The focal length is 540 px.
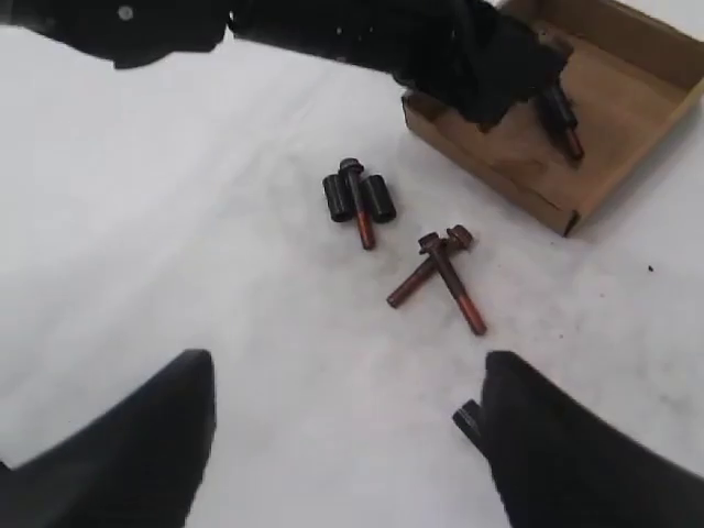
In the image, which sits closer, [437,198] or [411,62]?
[411,62]

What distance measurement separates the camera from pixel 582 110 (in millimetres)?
407

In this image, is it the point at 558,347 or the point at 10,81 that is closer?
the point at 558,347

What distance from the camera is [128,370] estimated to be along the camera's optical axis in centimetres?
39.3

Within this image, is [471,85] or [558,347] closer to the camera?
[471,85]

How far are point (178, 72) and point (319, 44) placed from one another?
29.1cm

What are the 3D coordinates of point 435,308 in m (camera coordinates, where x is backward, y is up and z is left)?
(-0.368, -0.047, -0.055)

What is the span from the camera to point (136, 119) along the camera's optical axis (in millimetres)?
495

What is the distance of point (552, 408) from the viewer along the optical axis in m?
0.092

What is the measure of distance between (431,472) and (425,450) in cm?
1.3

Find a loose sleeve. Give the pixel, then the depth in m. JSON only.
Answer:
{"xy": [469, 419], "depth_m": 0.324}

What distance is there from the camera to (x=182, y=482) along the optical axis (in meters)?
0.098

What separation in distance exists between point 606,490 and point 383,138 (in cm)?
38.1

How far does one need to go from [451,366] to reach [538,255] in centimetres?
9.7

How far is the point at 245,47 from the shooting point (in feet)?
1.659

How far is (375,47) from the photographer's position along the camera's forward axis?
26.9cm

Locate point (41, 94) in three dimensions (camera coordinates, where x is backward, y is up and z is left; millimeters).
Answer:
(-533, 144, 307)

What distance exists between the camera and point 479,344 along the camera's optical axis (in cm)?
35.2
